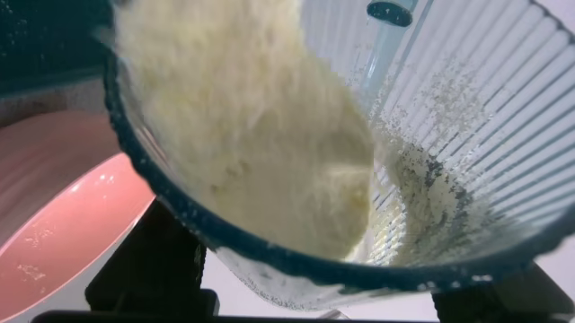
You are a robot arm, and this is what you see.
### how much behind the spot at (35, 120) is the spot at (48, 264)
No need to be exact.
around 6 cm

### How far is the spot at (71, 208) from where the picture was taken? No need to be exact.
around 24 cm

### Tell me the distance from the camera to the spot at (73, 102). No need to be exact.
around 19 cm

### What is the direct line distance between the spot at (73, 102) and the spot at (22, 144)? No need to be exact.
around 5 cm

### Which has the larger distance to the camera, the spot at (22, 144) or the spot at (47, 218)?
the spot at (47, 218)

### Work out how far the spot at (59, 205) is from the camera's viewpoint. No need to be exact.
around 24 cm

